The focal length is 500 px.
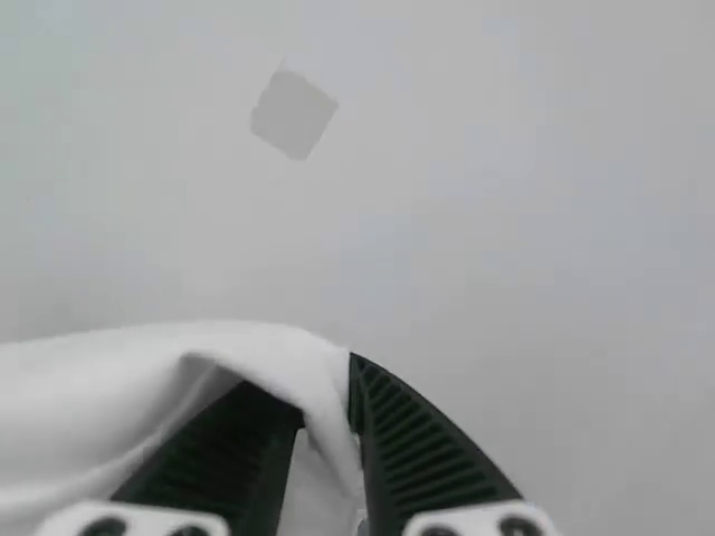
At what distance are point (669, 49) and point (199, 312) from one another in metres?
0.47

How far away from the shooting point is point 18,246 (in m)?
0.45

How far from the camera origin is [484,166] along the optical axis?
438mm

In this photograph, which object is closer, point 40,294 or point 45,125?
point 45,125

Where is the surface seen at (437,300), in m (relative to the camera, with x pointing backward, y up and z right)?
(-0.474, -0.031, 0.065)

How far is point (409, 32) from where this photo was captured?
0.41 meters

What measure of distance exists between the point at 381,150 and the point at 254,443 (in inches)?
14.23

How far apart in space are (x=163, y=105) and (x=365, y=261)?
0.699 feet

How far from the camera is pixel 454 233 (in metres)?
0.45

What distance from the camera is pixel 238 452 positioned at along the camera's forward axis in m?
0.09

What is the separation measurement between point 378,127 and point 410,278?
0.14 metres

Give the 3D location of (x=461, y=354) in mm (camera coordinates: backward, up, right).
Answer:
(-490, -84, 91)

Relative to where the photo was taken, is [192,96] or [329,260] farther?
[329,260]

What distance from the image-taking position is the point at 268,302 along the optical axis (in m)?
0.48

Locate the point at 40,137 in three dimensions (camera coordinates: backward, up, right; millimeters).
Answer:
(-410, 106, -266)

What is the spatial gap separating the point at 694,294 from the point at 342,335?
1.098 feet

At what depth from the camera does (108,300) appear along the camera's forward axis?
0.47 meters

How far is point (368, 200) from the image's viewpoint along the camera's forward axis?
443 millimetres

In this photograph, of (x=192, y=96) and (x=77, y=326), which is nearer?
(x=192, y=96)

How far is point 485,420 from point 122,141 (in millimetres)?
423

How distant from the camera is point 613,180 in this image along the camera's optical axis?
0.44m
